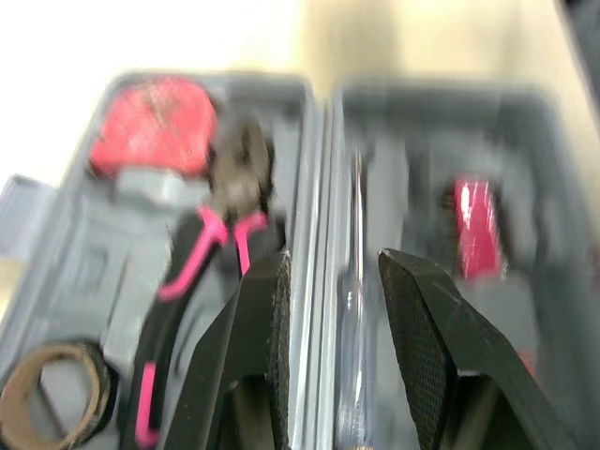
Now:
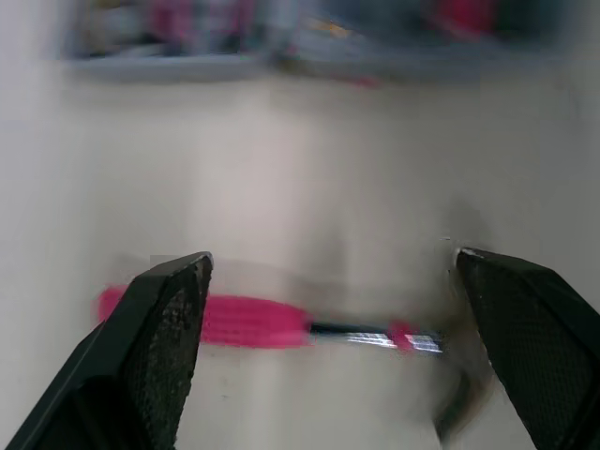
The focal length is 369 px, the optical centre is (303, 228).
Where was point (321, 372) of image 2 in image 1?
out of view
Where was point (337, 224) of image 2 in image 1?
out of view
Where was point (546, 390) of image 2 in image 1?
on the gripper
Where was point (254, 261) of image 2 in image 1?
out of view
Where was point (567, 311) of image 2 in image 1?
on the gripper
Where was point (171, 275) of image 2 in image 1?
on the gripper
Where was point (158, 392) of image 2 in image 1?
on the gripper
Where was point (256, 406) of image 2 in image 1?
out of view
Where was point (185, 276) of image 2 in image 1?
on the gripper
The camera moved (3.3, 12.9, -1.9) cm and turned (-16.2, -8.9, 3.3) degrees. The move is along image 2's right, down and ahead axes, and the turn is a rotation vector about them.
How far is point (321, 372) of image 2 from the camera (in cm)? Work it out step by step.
In image 1: out of view, so can't triangulate
Depth by eye ≈ 14.7 cm
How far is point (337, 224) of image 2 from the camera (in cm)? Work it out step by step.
In image 1: out of view, so can't triangulate
Depth by eye ≈ 15.6 cm
